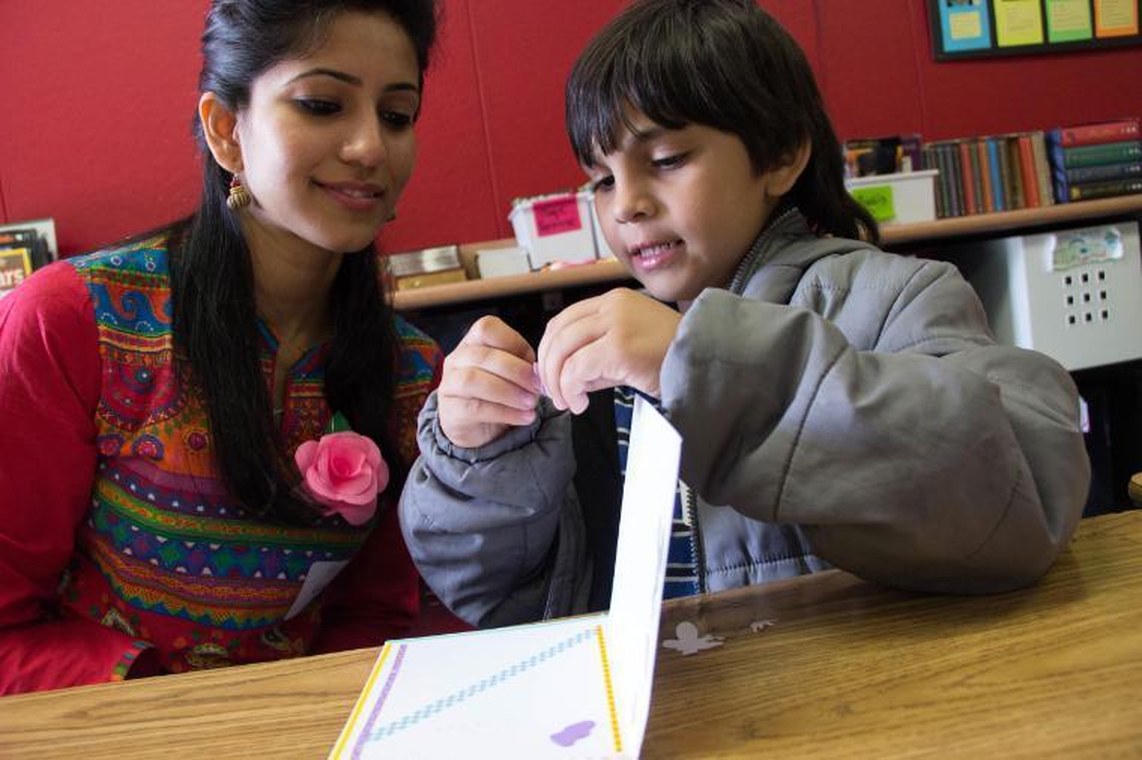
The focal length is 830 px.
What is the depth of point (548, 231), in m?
2.354
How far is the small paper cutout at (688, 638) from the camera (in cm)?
53.8
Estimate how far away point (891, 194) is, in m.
2.416
